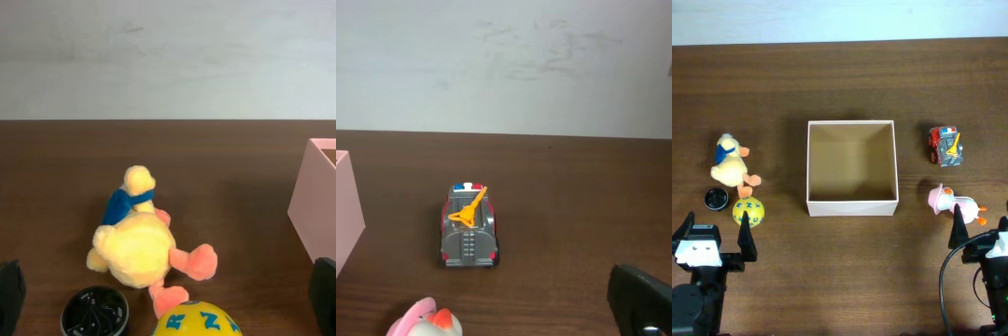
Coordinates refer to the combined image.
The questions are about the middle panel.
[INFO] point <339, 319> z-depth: 24.8 cm
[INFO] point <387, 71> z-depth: 55.1 cm
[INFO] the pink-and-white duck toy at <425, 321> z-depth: 21.7 cm
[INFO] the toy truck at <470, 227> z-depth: 27.2 cm
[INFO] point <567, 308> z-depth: 28.2 cm
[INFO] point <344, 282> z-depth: 28.1 cm
